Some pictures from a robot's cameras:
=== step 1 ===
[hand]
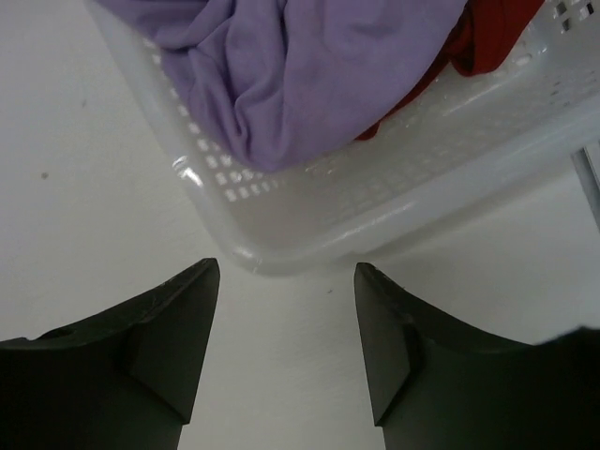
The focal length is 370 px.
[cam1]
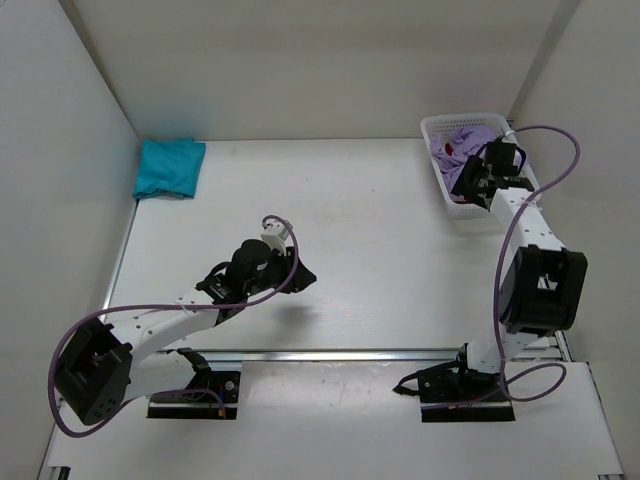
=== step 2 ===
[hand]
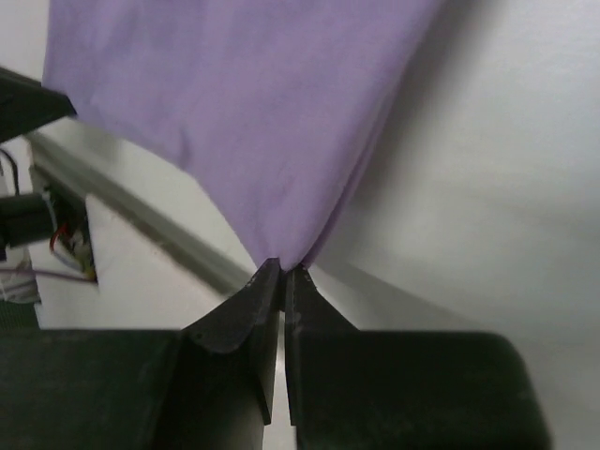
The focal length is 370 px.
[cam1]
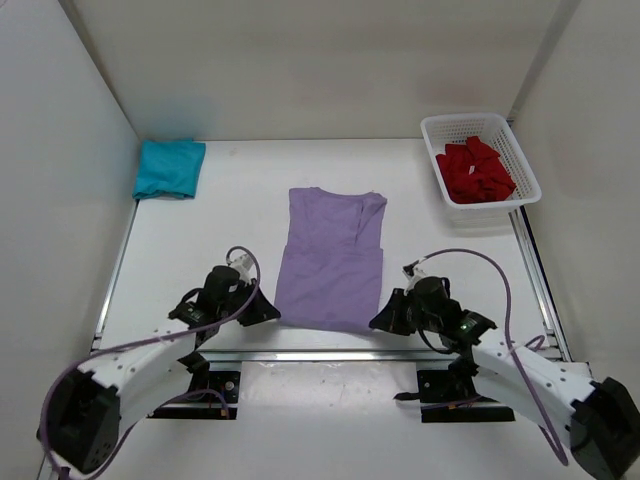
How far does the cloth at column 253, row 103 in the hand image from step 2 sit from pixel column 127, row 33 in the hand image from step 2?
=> About 13.5 cm
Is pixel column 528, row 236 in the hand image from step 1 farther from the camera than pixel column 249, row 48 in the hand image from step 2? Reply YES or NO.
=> YES
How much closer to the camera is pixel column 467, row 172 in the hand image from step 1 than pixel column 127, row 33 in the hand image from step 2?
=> 8.0 cm
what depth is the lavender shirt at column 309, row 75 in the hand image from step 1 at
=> About 17.8 cm
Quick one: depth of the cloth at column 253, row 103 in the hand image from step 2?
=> About 17.9 cm
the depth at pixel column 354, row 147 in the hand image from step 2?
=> About 13.6 cm
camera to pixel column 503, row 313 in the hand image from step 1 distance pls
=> About 26.6 cm
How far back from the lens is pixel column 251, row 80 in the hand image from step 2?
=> About 17.7 cm
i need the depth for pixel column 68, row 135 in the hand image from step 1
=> About 31.1 cm
